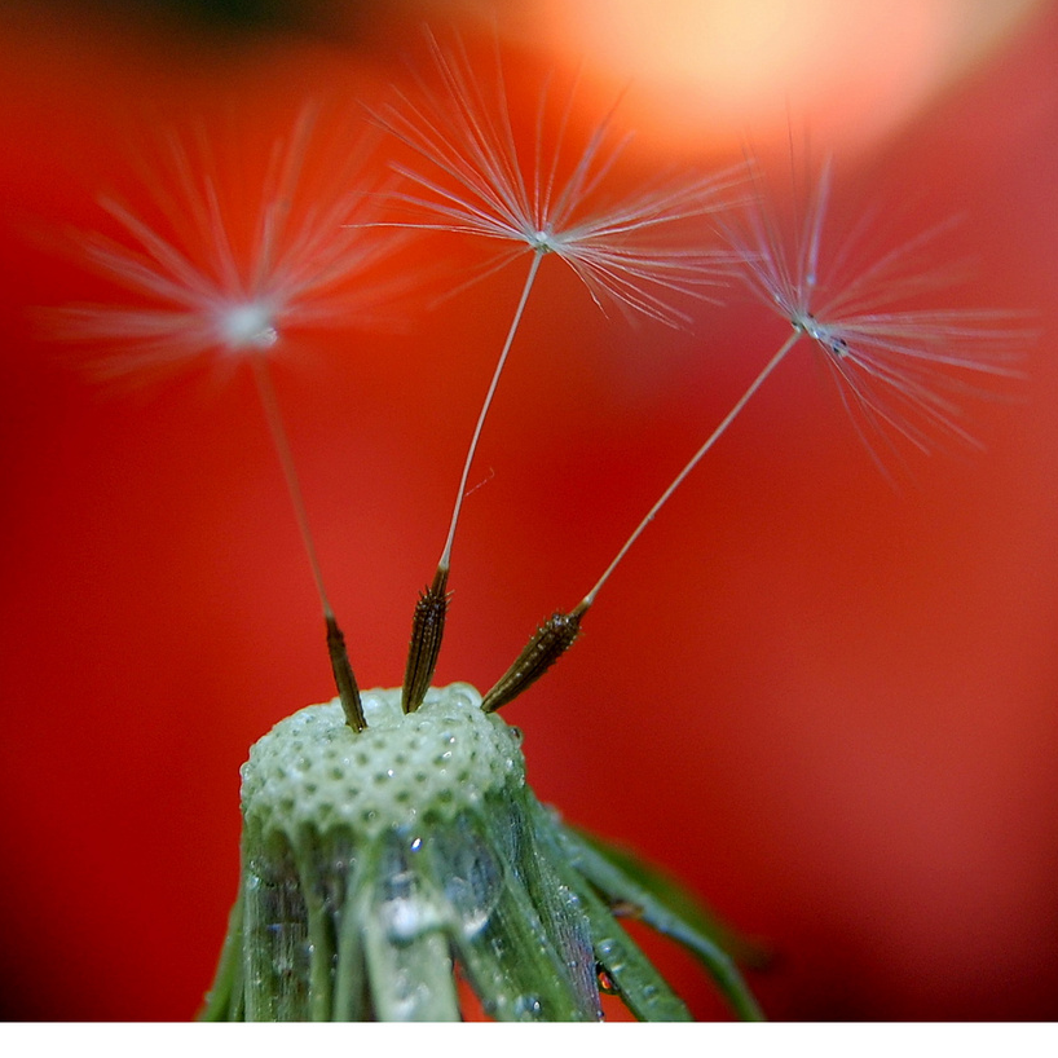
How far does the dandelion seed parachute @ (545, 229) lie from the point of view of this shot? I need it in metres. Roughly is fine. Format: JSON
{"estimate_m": 0.04}

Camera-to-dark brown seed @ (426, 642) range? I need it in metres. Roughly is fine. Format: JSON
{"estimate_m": 0.03}

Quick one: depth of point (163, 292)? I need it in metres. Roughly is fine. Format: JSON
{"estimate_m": 0.04}

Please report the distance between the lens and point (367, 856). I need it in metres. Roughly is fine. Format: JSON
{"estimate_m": 0.03}

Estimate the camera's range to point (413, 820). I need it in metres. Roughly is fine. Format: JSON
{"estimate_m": 0.03}

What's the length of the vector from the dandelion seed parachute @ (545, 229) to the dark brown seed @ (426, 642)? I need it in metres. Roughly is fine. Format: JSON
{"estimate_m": 0.01}

